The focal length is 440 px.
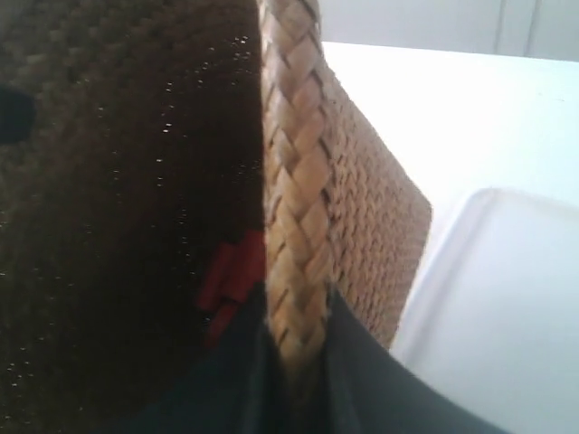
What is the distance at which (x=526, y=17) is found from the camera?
22.76 inches

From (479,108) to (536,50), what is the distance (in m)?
0.14

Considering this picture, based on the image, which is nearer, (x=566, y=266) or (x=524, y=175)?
(x=566, y=266)

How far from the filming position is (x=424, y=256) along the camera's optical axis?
42.1 cm

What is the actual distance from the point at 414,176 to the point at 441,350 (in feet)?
0.61

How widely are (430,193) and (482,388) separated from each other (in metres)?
0.19

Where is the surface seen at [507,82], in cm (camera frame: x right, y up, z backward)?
(26.2, 13.7, -53.9)

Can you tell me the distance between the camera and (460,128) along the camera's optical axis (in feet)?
1.67

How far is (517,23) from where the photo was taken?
589 mm

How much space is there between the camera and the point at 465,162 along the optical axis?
1.570 feet

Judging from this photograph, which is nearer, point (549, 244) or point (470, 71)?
point (549, 244)

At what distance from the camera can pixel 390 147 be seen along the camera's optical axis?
51.5 centimetres

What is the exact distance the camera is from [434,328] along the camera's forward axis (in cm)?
37.8

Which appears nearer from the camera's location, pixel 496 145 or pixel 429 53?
pixel 496 145

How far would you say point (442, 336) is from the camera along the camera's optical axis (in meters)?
0.37

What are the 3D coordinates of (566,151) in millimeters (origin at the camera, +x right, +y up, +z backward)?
(285, 47, -461)

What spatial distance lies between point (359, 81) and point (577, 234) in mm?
319

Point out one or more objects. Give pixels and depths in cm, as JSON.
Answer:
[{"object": "tray", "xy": [507, 308], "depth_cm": 37.6}]
